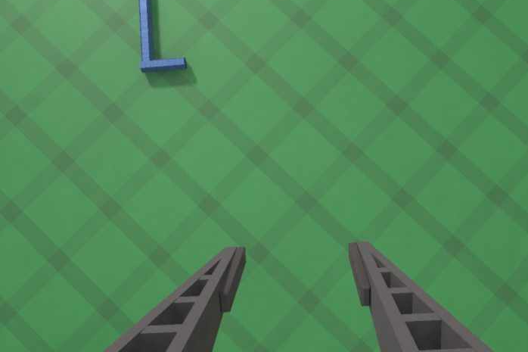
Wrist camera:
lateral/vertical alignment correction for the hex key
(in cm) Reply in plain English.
Needs 7 cm left and 7 cm up to point at the hex key.
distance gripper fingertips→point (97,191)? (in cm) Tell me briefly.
My estimate: 13 cm.
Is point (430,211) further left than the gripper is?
no
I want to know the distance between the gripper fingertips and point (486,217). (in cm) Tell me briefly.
12 cm away.
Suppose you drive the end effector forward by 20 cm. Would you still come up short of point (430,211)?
no
